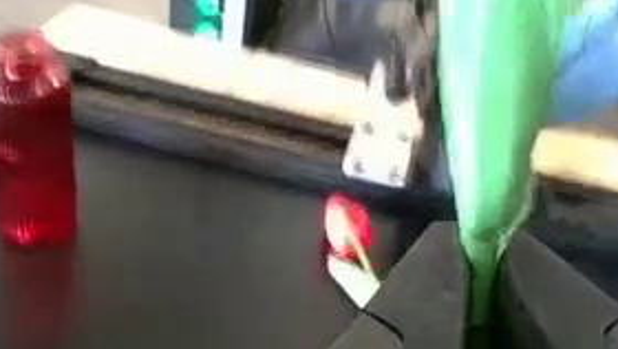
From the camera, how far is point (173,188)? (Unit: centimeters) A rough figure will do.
I'd say 55 centimeters.
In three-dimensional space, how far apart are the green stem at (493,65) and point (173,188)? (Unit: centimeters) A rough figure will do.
The distance is about 48 centimeters.
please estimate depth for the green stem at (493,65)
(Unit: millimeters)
Its depth is about 88 millimeters.
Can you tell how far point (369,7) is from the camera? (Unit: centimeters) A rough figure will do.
Close to 246 centimeters.
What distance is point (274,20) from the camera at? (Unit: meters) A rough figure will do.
Depth: 2.25 meters.
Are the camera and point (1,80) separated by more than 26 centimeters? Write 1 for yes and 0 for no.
1
